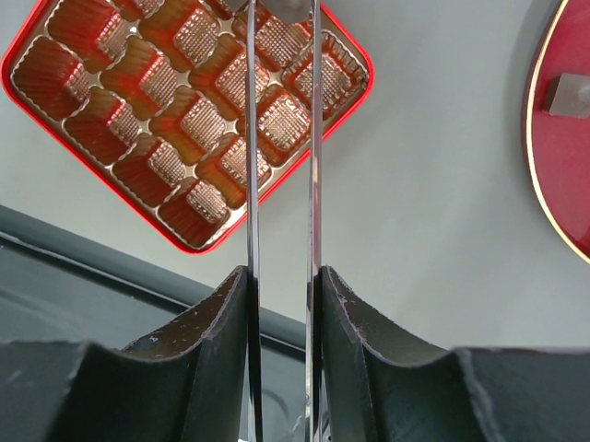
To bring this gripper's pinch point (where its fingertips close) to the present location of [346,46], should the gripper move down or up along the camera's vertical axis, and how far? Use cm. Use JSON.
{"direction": "up", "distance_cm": 12.8}

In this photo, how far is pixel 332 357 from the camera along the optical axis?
0.098 m

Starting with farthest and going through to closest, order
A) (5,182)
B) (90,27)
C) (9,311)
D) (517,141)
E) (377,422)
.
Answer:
(9,311)
(5,182)
(517,141)
(90,27)
(377,422)

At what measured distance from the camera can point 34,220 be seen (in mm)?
331

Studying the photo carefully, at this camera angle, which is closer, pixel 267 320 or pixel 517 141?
pixel 517 141

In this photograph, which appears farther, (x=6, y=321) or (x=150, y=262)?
(x=6, y=321)

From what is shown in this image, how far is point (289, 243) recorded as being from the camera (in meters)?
0.317

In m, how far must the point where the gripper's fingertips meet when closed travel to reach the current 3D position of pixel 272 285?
0.186

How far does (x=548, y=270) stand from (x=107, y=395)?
360 millimetres

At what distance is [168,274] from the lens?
339 millimetres

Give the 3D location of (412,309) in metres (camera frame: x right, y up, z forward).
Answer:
(0.107, -0.078, 0.327)

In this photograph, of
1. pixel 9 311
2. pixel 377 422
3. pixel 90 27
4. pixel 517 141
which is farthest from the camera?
pixel 9 311

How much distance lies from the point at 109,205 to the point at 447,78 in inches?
11.70

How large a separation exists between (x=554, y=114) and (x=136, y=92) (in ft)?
0.989

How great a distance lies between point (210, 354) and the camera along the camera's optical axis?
66 mm

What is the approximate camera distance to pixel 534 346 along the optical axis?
1.090 ft

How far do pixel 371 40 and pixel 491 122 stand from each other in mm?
111

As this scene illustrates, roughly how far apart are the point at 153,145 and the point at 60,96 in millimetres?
75

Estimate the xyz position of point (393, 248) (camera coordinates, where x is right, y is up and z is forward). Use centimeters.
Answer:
(8.4, -2.1, 31.1)

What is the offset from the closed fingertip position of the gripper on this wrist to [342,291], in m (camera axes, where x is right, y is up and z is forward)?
(0.018, -0.001, -0.037)

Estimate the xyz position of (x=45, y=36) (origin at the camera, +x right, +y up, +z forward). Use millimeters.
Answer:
(-162, 122, 232)

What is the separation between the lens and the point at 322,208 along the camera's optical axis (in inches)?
12.15

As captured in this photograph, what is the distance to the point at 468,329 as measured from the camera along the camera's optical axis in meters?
0.329

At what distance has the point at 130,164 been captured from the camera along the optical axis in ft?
0.880

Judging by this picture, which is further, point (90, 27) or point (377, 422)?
point (90, 27)

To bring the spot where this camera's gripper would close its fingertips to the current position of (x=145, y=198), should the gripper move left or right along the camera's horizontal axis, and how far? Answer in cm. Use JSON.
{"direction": "left", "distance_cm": 10.6}

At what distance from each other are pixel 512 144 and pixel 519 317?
15.6 cm
